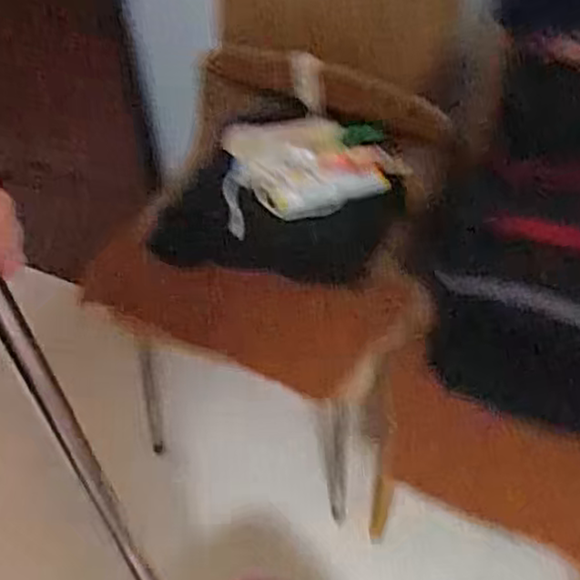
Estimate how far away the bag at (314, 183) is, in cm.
97.0
